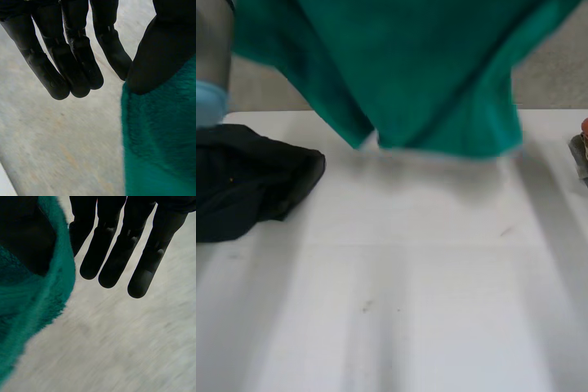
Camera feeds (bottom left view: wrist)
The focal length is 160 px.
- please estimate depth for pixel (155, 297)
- Close to 71.4 centimeters.
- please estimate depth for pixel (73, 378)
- Close to 53.2 centimeters.
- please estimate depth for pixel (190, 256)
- Close to 82.9 centimeters.
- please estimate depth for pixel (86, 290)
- Close to 65.0 centimeters.
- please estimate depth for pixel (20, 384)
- Close to 49.0 centimeters.
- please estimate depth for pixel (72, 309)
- Close to 61.4 centimeters.
